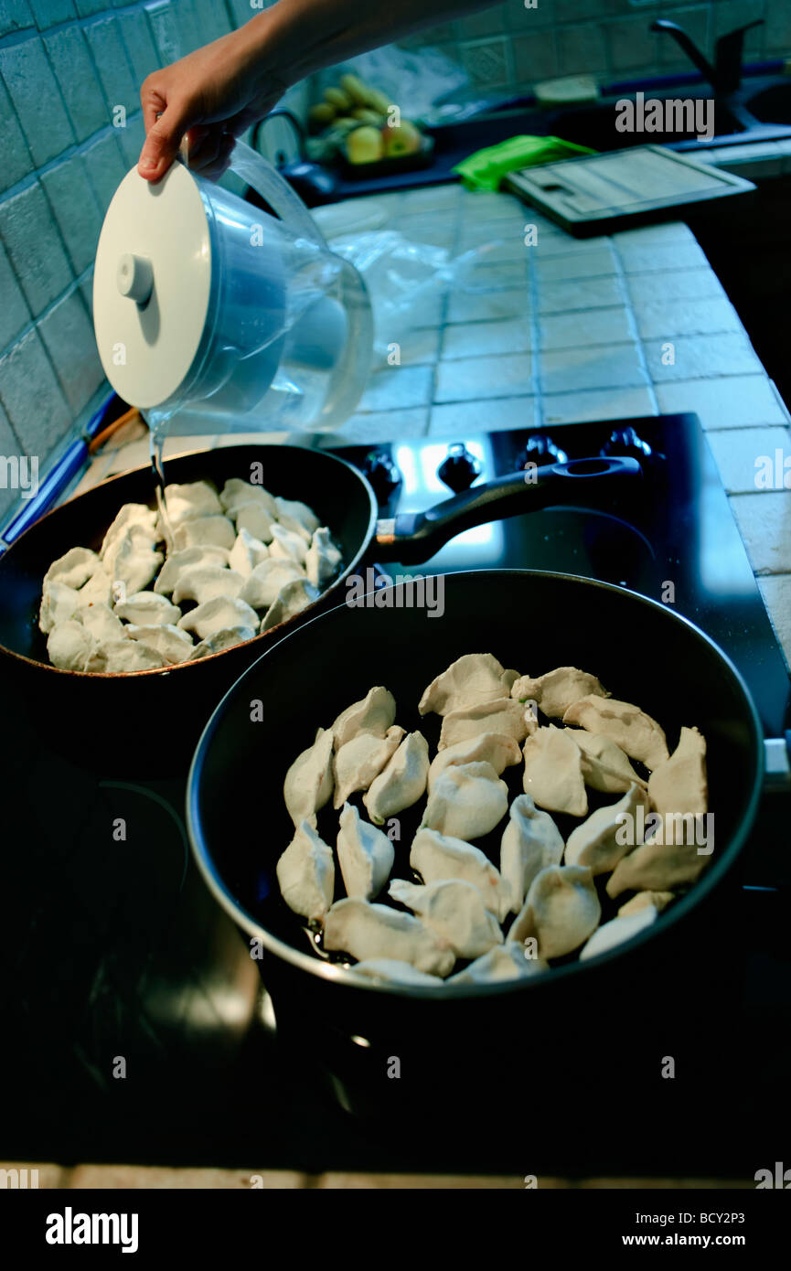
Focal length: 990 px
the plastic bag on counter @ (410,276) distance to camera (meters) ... 1.057
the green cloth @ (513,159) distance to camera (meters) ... 1.279
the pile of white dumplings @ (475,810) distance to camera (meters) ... 0.460
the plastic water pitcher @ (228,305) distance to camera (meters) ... 0.612
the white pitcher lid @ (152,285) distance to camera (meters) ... 0.615
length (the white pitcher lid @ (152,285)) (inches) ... 6.0
